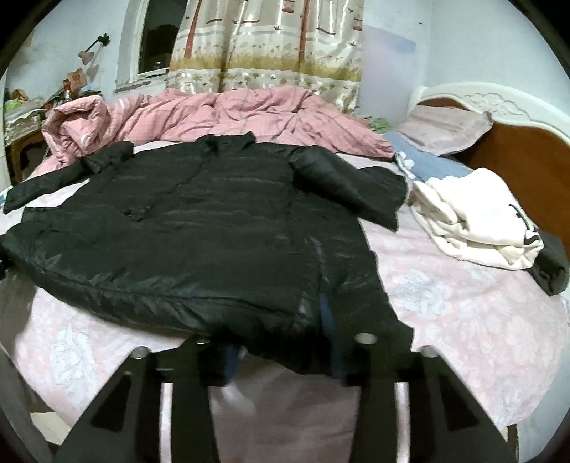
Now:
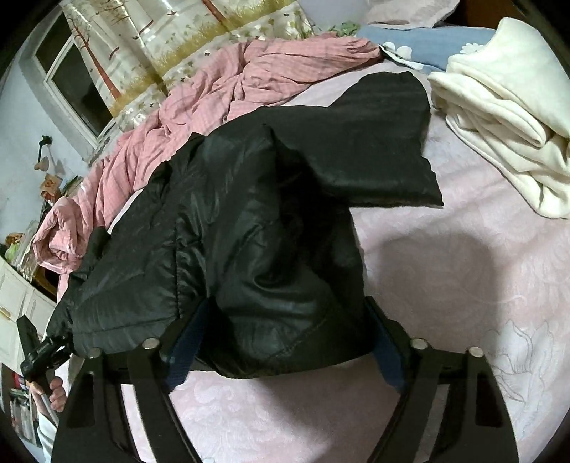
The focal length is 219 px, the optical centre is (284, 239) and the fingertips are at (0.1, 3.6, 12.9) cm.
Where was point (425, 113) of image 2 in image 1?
[403, 198]
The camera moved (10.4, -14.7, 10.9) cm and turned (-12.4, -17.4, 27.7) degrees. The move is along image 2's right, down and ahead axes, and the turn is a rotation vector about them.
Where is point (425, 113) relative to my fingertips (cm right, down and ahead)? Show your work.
Match in image 1: (403, 198)
Lens distortion: too large to triangulate
Estimated depth ≈ 16.5 cm
Right of the camera ≈ 14.8 cm
Down from the camera ≈ -13.2 cm
Offset = (right, down, depth) - fingertips = (14.8, -13.2, 16.5) - (0.1, 3.6, 12.9) = (14.7, -16.8, 3.6) cm
Would closing now pinch that exact spot? no
